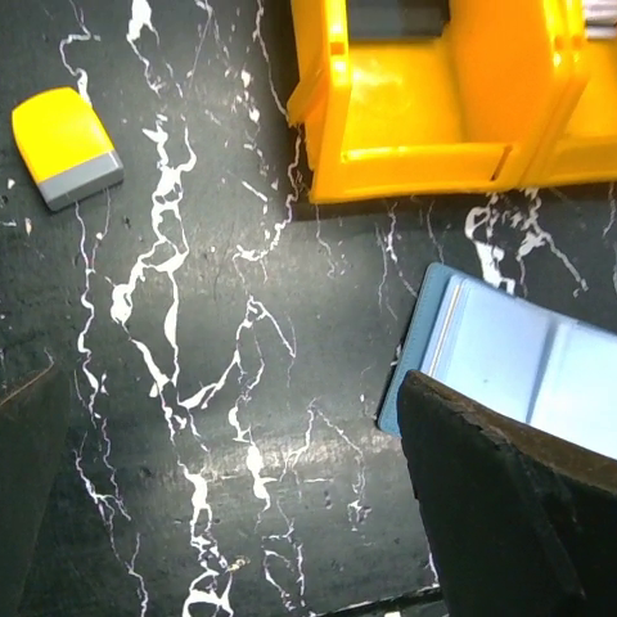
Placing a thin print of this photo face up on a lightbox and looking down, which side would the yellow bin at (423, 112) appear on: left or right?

right

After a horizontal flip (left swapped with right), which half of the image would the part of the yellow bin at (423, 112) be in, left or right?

left

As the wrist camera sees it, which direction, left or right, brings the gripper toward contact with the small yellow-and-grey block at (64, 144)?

left

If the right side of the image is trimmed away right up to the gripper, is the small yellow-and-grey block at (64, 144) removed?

no

